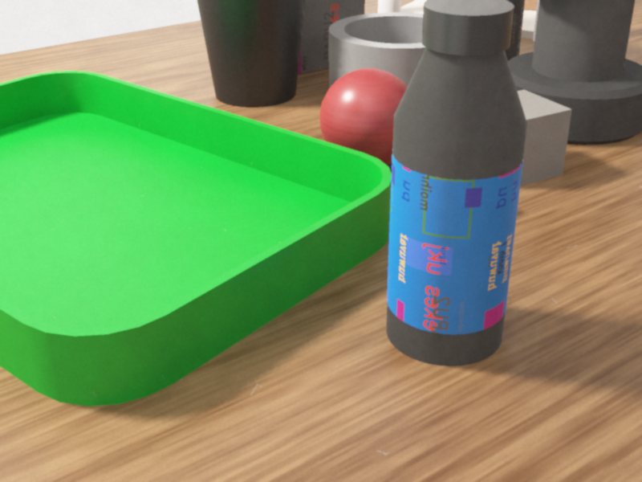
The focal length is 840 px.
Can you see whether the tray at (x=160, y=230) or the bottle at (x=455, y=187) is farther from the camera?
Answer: Looks like the tray.
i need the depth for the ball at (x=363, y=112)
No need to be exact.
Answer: Its depth is about 0.45 metres.
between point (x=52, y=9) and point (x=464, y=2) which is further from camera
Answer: Point (x=52, y=9) is further away.
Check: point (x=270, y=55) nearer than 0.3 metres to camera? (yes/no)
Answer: No
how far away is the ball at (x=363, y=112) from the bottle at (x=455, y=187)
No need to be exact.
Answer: About 0.18 metres apart.
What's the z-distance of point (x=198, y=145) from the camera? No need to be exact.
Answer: Looks like 0.51 metres.
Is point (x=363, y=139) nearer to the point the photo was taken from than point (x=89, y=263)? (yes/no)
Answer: No
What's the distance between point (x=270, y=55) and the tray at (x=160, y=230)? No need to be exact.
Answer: They're about 0.20 metres apart.
